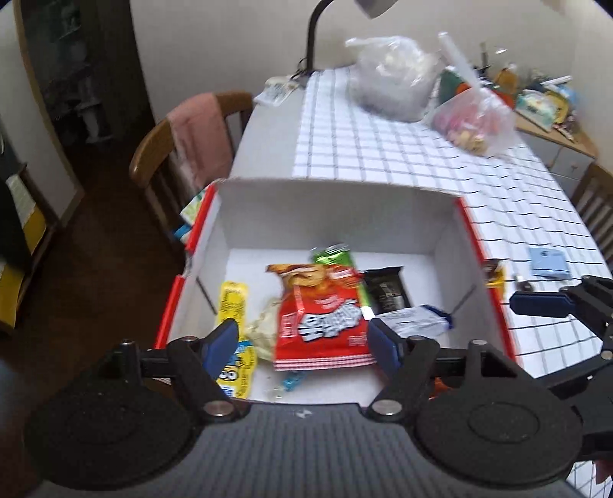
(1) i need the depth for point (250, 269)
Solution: 35.3 centimeters
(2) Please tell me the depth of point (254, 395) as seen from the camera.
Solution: 25.7 centimeters
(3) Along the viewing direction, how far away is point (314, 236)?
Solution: 35.2 centimeters
